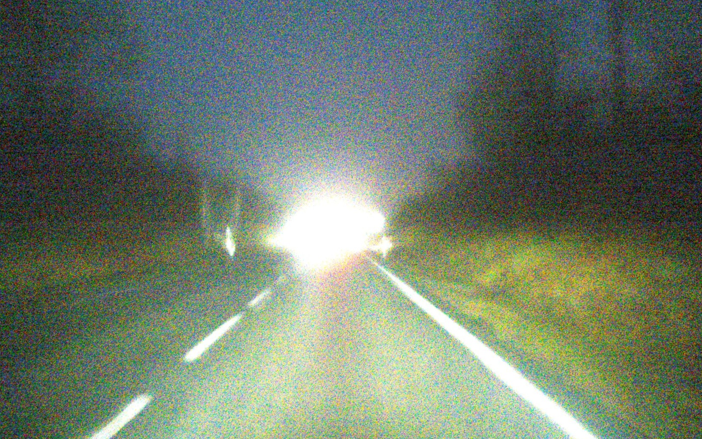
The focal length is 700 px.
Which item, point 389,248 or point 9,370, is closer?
point 9,370

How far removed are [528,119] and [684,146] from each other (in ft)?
51.6

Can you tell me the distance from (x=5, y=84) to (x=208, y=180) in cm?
2088

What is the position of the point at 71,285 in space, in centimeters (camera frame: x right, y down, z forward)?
(-736, 165, 1851)

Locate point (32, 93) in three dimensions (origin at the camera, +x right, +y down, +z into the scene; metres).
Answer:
(-13.88, -5.22, 30.67)

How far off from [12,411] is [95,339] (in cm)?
381

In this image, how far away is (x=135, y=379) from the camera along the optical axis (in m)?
7.02

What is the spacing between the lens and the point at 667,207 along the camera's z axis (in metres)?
18.0

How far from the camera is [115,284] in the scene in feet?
61.7

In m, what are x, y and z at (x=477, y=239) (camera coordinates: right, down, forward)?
(6.38, 0.95, 35.40)

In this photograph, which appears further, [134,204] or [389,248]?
[389,248]

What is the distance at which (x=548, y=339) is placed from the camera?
10.2 metres

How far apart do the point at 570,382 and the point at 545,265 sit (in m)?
14.7

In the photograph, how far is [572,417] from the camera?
5908 millimetres

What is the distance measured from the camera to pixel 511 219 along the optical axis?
3138 cm

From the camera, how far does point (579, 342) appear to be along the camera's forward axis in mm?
10469

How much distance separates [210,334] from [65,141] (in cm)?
2062

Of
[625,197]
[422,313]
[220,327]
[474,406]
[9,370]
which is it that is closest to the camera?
[474,406]

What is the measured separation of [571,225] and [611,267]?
7.37 metres

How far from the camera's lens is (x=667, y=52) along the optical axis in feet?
58.8

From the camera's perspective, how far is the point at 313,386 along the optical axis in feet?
22.7

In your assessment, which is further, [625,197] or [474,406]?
[625,197]

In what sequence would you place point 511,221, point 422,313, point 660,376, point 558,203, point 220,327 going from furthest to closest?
point 511,221
point 558,203
point 422,313
point 220,327
point 660,376
